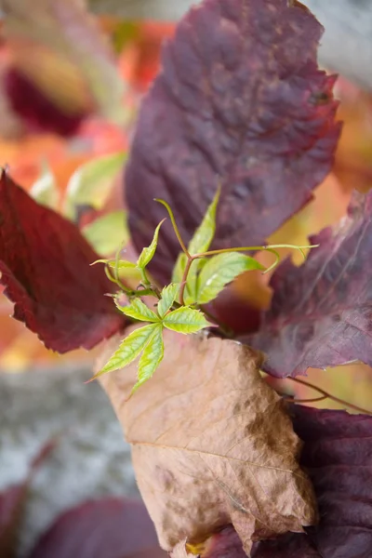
(1) Give me a length estimate for the green sprout @ (x=179, y=293).
A) 8 cm B) 14 cm
Solution: A
(2) Tell me how far into the scene the brown dried leaf @ (x=212, y=444) sits, measured from the camera.
A) 95 cm B) 51 cm C) 176 cm D) 28 cm
Solution: D
(3) need width of the brown dried leaf @ (x=212, y=444)
A) 5 cm B) 3 cm
Solution: A
(4) Determine the length of the green leaf cluster @ (x=152, y=332).
A) 2 cm B) 8 cm C) 4 cm D) 17 cm
Solution: C
